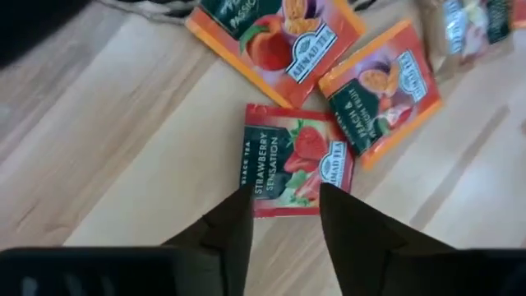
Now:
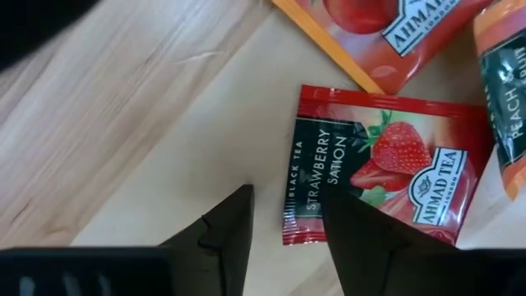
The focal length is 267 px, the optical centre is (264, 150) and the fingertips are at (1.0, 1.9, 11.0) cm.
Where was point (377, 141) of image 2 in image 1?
[297, 139]
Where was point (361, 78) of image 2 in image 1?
[277, 99]
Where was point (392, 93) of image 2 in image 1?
[297, 107]
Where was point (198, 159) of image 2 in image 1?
[173, 161]
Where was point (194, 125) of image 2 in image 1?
[166, 137]
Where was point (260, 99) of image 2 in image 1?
[216, 116]
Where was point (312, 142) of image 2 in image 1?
[256, 142]
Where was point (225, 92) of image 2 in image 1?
[190, 112]
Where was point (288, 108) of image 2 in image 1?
[233, 121]
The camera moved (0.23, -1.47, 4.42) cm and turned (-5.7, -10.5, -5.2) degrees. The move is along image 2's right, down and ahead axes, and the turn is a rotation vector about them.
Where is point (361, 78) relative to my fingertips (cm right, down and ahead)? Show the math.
Match in image 1: (277, 99)
Lens distortion: small
Without the rotation = (277, 99) rotated by (5.7, 10.5, 5.2) degrees = (334, 73)
Disparity in x = 334 − 361 = -27 px
Pixels from centre = 334 − 264 = 70 px
Depth = (focal length × move right − pixels from centre × move ahead) / disparity = (267 × 0.23 − 70 × 4.42) / (-27) = (61.41 − 309.4) / (-27) = -247.99 / (-27) = 9.2 cm
Right of the camera = (x − centre x) × depth / focal length = (361 − 264) × 9.2 / 267 = 3.3 cm
Down from the camera = (y − centre y) × depth / focal length = (78 − 150) × 9.2 / 267 = -2.5 cm
From the fingertips = (right, down, depth) − fingertips = (3.3, -2.5, 9.2) − (1.0, 1.9, 11.0) = (2.3, -4.4, -1.8) cm
Is that point where the fingertips would close? no
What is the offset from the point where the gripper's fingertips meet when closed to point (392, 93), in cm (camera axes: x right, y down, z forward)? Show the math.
Match in image 1: (297, 107)
Lens distortion: small
Without the rotation = (297, 107) rotated by (5.7, 10.5, 5.2) degrees = (355, 82)
Disparity in x = 355 − 392 = -37 px
Pixels from centre = 355 − 264 = 91 px
Depth = (focal length × move right − pixels from centre × move ahead) / disparity = (267 × 0.23 − 91 × 4.42) / (-37) = (61.41 − 402.22) / (-37) = -340.81 / (-37) = 9.2 cm
Right of the camera = (x − centre x) × depth / focal length = (392 − 264) × 9.2 / 267 = 4.4 cm
Down from the camera = (y − centre y) × depth / focal length = (93 − 150) × 9.2 / 267 = -2.0 cm
From the fingertips = (right, down, depth) − fingertips = (4.4, -2.0, 9.2) − (1.0, 1.9, 11.0) = (3.4, -3.9, -1.8) cm
Is that point where the fingertips would close? no
